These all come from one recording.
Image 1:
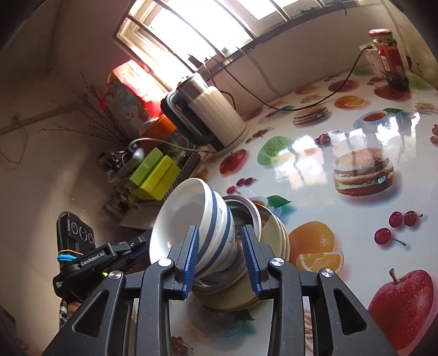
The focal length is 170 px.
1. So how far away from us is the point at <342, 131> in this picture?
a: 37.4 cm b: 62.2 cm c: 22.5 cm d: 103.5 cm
c: 22.5 cm
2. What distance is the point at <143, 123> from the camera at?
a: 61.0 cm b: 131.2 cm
a: 61.0 cm
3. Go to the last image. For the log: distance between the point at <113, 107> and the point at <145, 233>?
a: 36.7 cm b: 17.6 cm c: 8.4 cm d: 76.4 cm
d: 76.4 cm
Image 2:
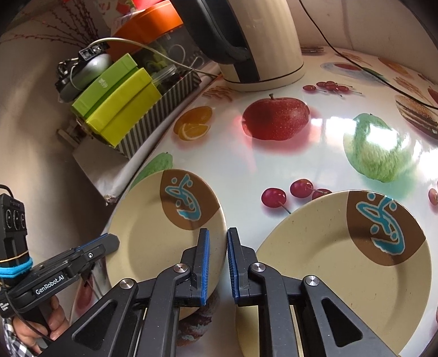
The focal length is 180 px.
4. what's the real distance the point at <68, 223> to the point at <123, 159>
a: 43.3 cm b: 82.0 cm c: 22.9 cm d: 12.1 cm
b: 82.0 cm
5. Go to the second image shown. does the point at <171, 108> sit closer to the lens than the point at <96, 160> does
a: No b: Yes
b: Yes
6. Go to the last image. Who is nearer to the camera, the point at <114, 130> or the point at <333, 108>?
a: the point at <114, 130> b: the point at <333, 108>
b: the point at <333, 108>
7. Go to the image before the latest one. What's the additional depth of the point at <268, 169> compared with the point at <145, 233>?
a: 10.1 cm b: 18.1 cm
a: 10.1 cm
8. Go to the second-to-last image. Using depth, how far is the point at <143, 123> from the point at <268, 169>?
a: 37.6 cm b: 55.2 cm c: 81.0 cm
b: 55.2 cm
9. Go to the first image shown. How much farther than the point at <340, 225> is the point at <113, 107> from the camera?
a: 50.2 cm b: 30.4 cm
a: 50.2 cm
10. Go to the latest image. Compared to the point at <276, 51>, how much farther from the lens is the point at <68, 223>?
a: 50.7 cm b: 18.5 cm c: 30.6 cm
a: 50.7 cm
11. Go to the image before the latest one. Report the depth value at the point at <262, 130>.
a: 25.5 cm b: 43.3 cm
b: 43.3 cm
